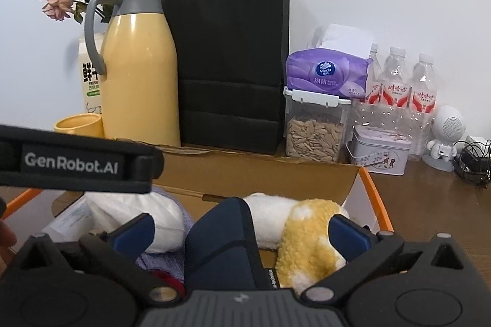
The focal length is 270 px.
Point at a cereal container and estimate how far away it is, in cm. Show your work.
Location: (316, 118)
Endpoints: (286, 121), (344, 131)
Apparent size = √((344 - 286)² + (131 - 121)²) = 59 px
True size ≈ 10.0 cm
Depth = focal length × true size / apparent size = 270 × 10.0 / 59 = 45.8 cm
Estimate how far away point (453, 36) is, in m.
0.400
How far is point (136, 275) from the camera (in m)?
0.062
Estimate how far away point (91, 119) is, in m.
0.444
